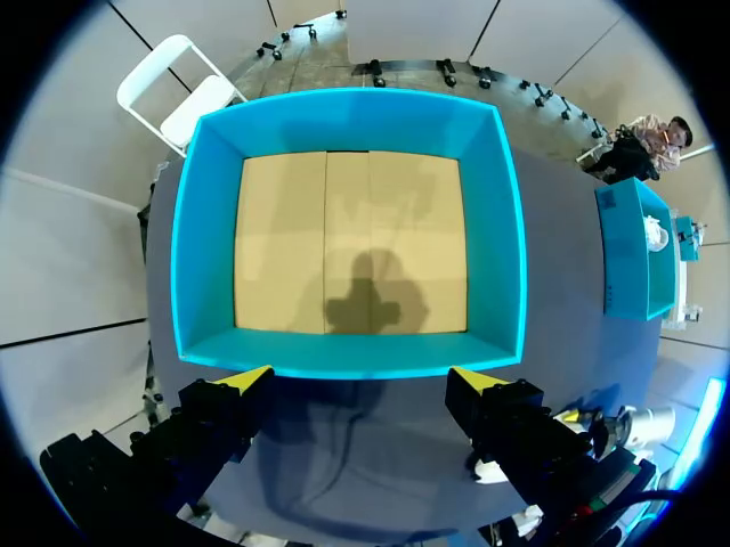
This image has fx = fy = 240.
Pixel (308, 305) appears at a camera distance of 33.7 centimetres.
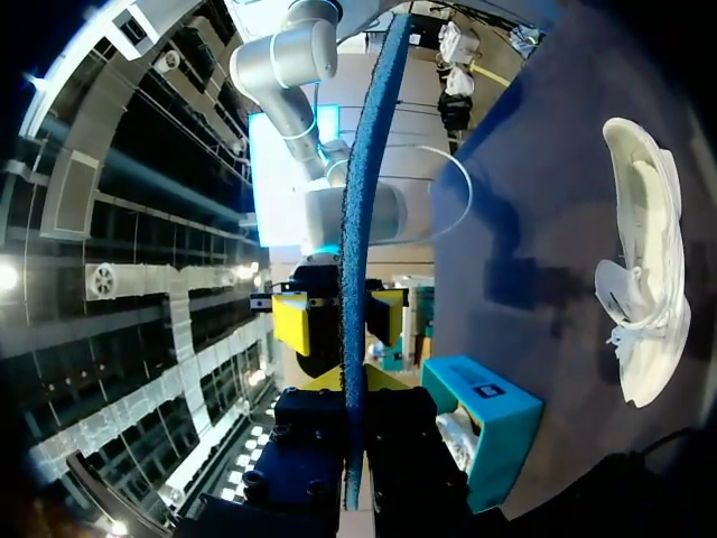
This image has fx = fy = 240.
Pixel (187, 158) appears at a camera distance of 365.8 centimetres.
